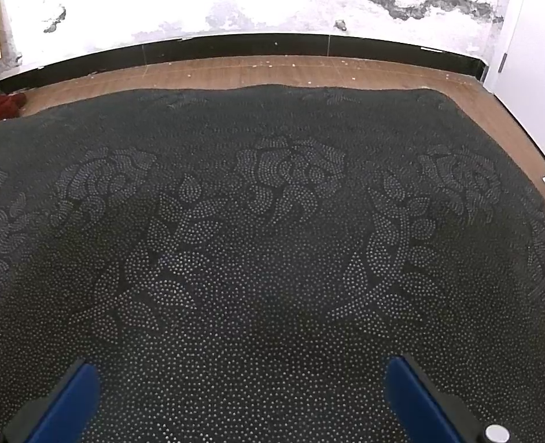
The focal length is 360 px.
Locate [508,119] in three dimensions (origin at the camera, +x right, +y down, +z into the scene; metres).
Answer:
(1.058, -0.484, 1.289)

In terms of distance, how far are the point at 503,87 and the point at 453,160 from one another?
1.506 meters

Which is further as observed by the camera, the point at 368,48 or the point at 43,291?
the point at 368,48

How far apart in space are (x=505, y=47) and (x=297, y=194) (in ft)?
5.500

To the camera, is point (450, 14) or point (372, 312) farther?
point (450, 14)

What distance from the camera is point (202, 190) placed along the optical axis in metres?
0.275

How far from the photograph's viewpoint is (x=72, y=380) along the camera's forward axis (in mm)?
86

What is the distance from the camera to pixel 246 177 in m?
0.285

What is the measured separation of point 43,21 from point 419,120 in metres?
1.603

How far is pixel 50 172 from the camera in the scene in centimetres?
29.1

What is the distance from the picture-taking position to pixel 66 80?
4.558ft

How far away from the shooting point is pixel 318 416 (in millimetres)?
170

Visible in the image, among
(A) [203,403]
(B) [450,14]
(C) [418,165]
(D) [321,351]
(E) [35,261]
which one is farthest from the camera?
(B) [450,14]

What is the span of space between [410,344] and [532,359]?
0.340 feet

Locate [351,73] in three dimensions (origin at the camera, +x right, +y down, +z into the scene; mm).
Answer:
(335, -621, 1373)

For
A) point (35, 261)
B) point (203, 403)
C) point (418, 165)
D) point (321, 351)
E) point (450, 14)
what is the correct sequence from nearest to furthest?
point (203, 403)
point (321, 351)
point (35, 261)
point (418, 165)
point (450, 14)

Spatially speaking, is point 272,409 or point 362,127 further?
point 362,127

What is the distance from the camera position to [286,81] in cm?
130.3

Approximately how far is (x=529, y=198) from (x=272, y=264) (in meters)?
0.277

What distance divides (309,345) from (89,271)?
15.7 centimetres

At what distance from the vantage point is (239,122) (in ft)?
1.099

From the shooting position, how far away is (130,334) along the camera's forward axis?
0.643 feet

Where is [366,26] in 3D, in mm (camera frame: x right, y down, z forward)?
(427, -870, 1370)
